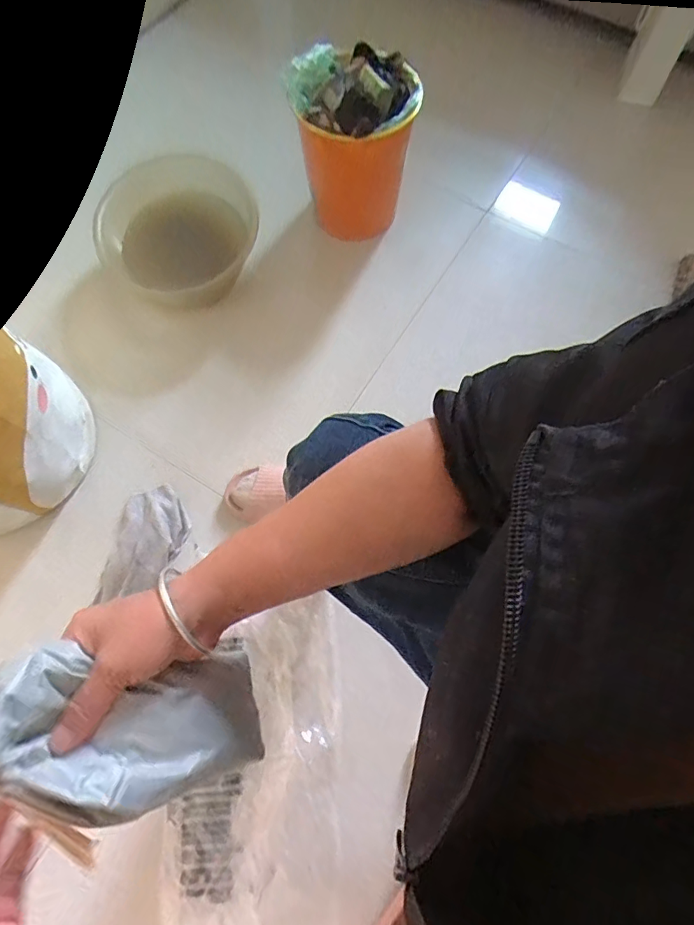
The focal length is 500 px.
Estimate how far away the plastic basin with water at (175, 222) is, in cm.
98.3
